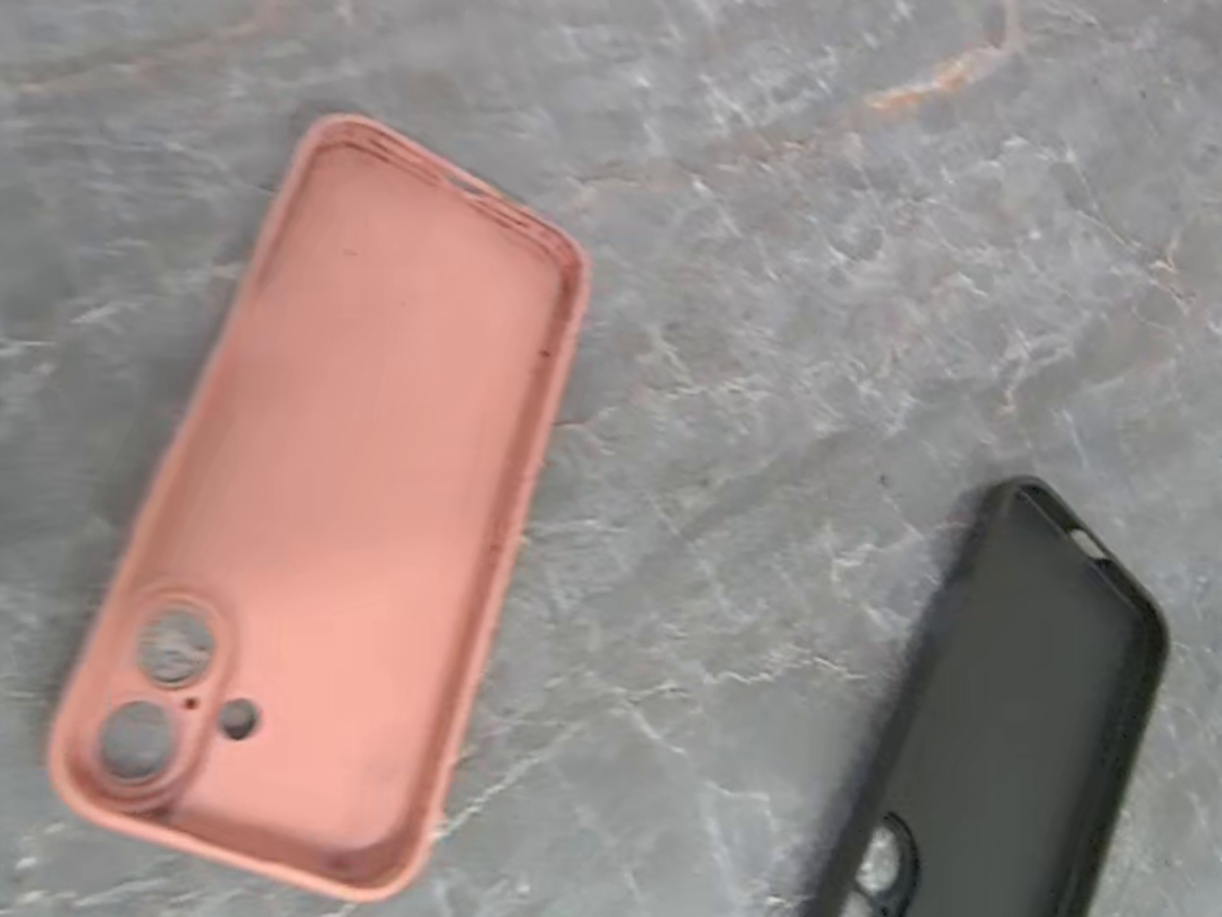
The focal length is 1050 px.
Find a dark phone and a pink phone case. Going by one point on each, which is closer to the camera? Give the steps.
Dark phone: at (961, 877), depth ~ 27.5 cm
Pink phone case: at (271, 687), depth ~ 21.2 cm
Depths: 21.2 < 27.5
Closer to the camera: pink phone case
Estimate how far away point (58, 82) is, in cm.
22.4
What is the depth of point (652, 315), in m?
0.275
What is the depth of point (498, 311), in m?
0.253
